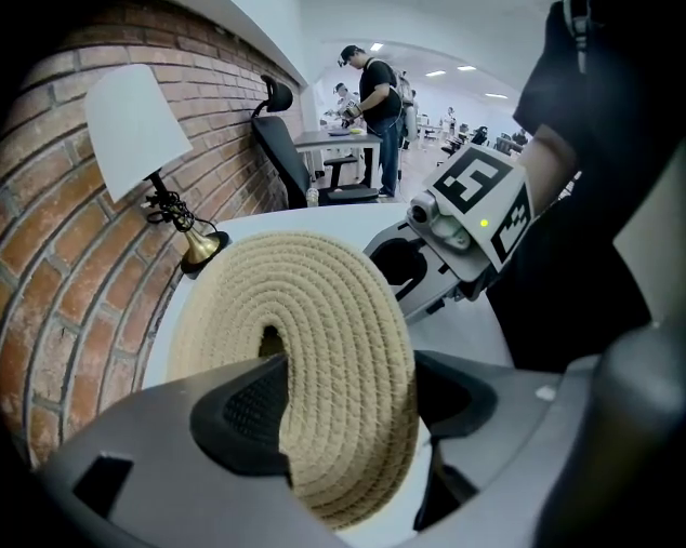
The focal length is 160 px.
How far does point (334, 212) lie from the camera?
1.270 ft

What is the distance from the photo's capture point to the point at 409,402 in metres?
0.064

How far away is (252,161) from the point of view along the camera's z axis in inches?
25.14

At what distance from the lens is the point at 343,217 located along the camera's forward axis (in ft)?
1.219

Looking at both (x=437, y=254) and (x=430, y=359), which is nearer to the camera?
(x=430, y=359)

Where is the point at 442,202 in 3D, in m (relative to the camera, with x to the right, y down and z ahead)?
(0.083, -0.060, 0.119)

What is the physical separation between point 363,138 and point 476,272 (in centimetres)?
166.1

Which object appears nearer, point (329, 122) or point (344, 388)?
point (344, 388)

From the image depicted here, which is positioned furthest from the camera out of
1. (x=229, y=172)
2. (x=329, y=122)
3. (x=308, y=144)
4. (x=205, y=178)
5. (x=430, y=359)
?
(x=329, y=122)

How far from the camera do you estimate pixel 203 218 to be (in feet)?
1.247

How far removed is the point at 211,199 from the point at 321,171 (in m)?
2.762

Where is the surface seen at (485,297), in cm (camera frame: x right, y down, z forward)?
(25.3, 4.2, 23.5)

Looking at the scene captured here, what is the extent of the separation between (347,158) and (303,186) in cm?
51.7

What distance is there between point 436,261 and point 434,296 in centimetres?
3.3

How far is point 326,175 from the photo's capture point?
8.729ft

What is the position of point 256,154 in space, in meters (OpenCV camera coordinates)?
(-0.440, -0.613, 0.673)

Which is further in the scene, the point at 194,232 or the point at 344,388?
the point at 194,232

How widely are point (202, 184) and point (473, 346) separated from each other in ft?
2.396

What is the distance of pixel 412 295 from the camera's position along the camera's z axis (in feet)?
0.436

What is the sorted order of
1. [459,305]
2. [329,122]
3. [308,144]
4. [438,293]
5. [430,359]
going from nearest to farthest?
[430,359], [438,293], [459,305], [308,144], [329,122]

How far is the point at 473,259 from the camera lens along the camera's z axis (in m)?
0.110

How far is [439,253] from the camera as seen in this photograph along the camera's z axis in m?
0.131

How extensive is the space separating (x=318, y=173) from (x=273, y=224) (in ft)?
9.239
